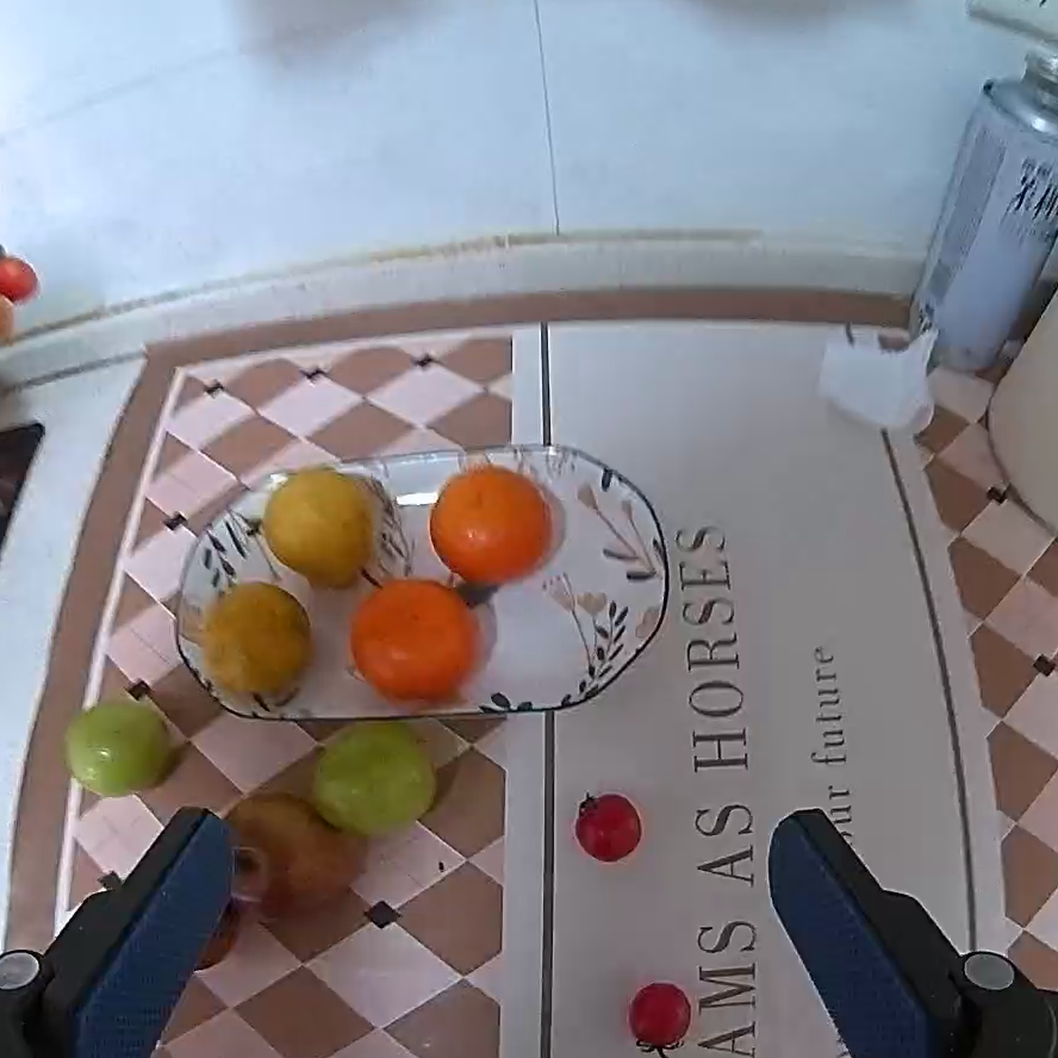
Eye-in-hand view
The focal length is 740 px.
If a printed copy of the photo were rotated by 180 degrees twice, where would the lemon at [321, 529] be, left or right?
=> left
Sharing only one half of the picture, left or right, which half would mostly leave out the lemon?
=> right
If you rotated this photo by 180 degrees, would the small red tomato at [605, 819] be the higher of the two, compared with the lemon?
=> yes
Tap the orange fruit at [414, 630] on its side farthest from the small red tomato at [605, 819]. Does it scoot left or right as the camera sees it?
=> right
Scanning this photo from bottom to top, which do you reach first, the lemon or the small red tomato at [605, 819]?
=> the small red tomato
